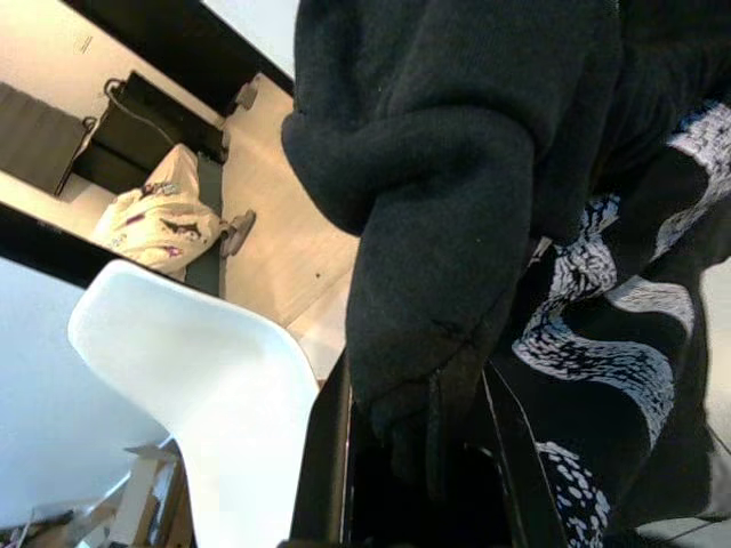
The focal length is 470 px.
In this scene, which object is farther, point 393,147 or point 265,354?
point 265,354

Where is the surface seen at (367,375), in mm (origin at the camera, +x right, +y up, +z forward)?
(0, -15, 67)

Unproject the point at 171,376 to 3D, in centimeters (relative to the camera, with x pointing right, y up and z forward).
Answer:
(-40.1, -21.1, 95.0)

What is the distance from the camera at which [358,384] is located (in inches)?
2.65

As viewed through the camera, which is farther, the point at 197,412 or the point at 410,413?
the point at 197,412

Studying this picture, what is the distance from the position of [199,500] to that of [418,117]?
3.376ft

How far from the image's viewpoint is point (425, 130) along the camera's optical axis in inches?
2.62

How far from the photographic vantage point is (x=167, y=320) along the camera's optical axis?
0.902 metres

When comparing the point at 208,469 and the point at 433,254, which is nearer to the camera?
the point at 433,254

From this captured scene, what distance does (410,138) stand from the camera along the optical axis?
0.067 meters

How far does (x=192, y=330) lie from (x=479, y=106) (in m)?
0.932

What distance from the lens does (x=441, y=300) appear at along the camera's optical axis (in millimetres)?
60

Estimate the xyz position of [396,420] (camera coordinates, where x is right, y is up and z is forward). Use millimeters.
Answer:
(4, -21, 65)

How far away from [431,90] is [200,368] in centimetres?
97.3

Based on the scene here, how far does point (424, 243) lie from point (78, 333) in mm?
1024

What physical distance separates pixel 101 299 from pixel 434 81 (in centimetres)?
96.9

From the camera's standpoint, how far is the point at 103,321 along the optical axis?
0.897m

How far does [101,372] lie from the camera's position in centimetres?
93.1

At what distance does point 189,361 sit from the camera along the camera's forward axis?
3.085 ft

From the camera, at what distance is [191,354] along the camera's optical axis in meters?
0.935
